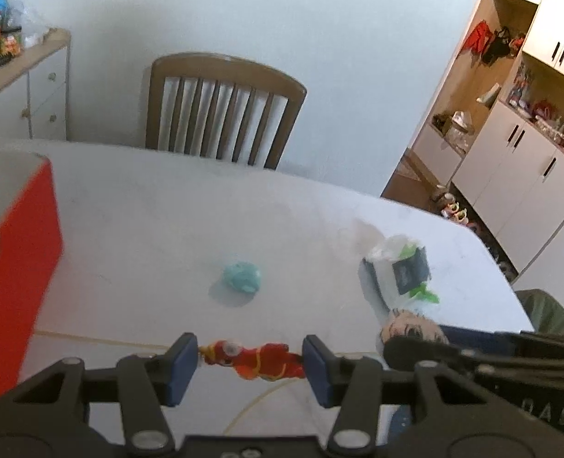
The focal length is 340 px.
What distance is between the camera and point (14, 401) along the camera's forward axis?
55 millimetres

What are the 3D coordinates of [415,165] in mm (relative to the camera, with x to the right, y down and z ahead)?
(1044, -506, 2483)

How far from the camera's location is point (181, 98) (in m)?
0.88

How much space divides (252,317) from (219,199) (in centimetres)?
17.4

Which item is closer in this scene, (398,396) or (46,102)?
(398,396)

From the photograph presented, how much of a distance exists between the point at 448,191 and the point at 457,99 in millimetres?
749

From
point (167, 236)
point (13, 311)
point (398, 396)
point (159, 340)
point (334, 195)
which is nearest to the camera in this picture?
point (398, 396)

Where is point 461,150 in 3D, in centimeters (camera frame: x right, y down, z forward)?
(126.1, -57.6, 211.1)

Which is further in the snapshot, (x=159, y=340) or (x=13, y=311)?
(x=159, y=340)

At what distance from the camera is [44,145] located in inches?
15.81

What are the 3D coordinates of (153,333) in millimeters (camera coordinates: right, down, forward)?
(-117, 93, 282)

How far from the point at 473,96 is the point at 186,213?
2.47 m

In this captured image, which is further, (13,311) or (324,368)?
(13,311)

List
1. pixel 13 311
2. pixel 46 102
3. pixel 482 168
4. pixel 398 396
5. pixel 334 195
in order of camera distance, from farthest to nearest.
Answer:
1. pixel 482 168
2. pixel 46 102
3. pixel 334 195
4. pixel 13 311
5. pixel 398 396

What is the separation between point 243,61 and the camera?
0.83 meters

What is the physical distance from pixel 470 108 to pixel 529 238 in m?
1.10

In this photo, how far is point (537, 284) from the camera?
1.37 m

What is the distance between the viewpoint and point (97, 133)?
942 mm

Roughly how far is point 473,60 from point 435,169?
959mm

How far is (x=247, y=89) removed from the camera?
910mm

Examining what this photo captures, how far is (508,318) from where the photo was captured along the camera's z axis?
43.2 centimetres

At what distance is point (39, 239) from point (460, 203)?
94.01 inches

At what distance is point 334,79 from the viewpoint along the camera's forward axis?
0.99m
